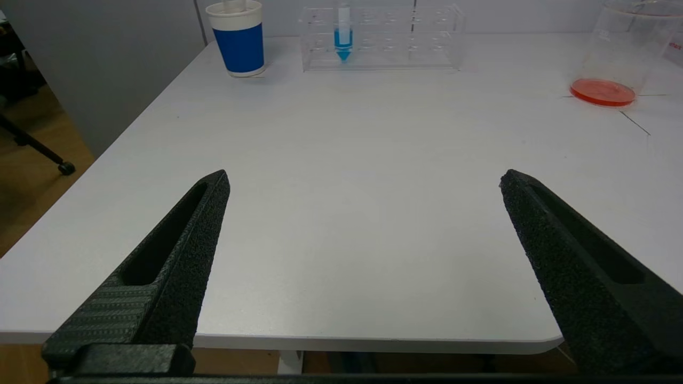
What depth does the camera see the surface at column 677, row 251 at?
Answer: 26 centimetres
